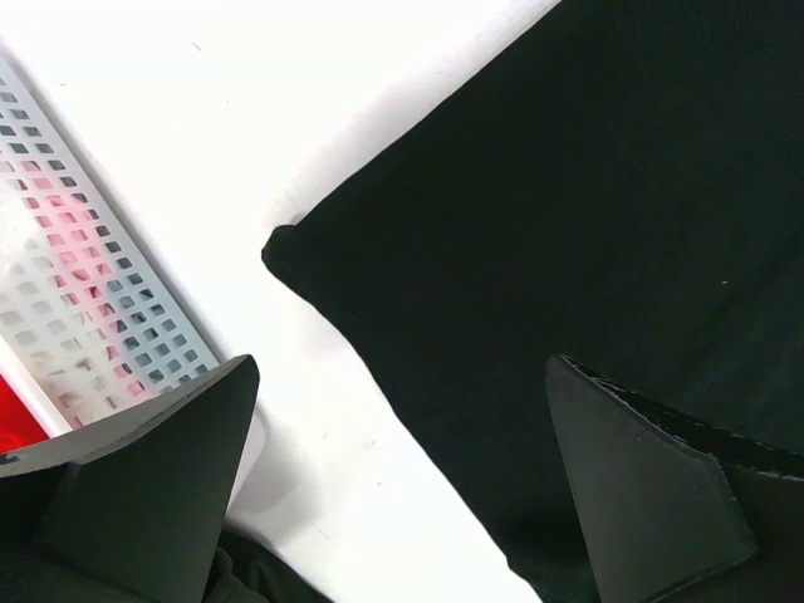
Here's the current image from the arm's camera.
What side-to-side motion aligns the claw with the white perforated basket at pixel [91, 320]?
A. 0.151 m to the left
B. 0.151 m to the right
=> A. 0.151 m to the left
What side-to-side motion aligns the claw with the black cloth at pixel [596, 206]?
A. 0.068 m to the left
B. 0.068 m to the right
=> B. 0.068 m to the right
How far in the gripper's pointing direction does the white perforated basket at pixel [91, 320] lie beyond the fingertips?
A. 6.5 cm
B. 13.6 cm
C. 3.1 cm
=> A. 6.5 cm
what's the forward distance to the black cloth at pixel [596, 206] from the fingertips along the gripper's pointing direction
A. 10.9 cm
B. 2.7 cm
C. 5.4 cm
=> C. 5.4 cm
